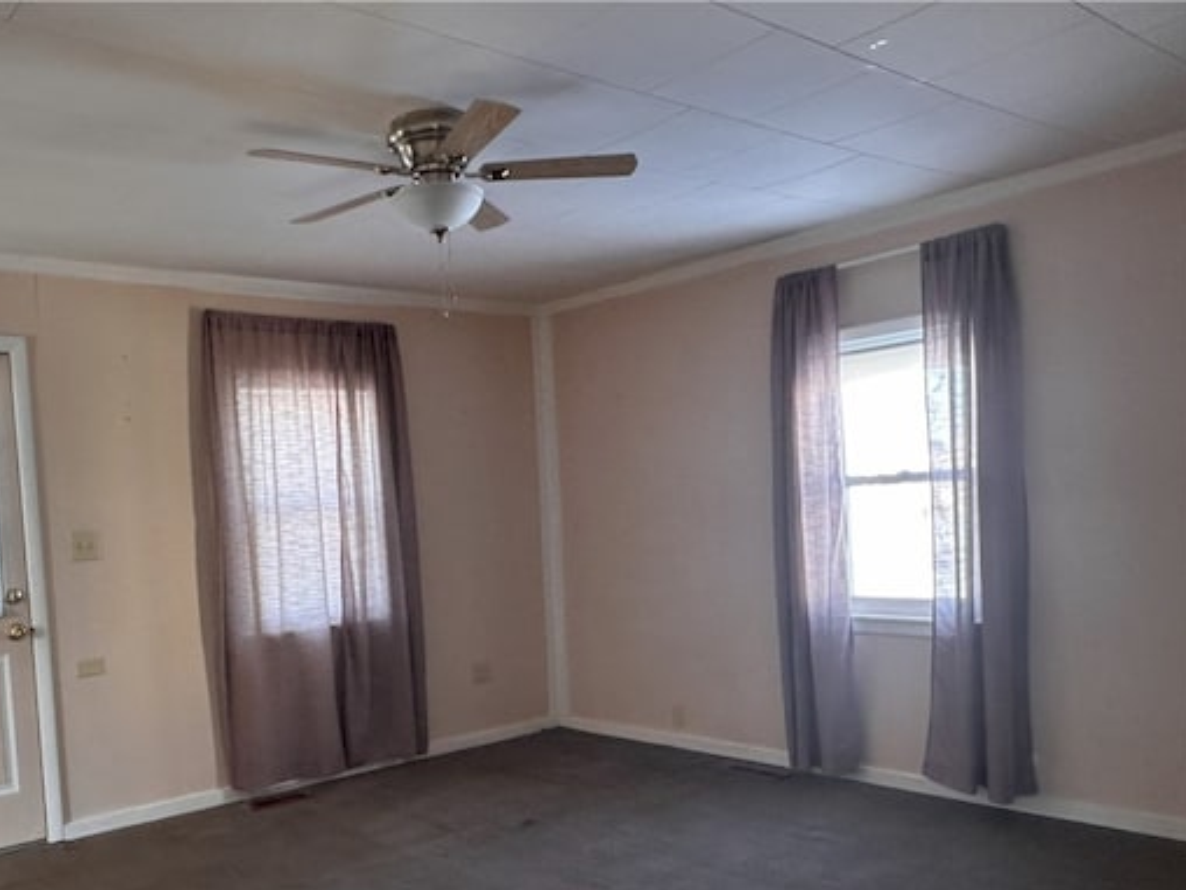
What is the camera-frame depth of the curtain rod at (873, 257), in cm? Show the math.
Edge pixels: (836, 266), (920, 247)
Physical size parallel to the image plane ≈ 37.2 cm
Apparent size = √((920 − 836)² + (266 − 247)²) = 86 px
Focal length ≈ 1010 px
Distance = focal length × physical size / apparent size = 1010 × 37.2 / 86 = 436.9 cm
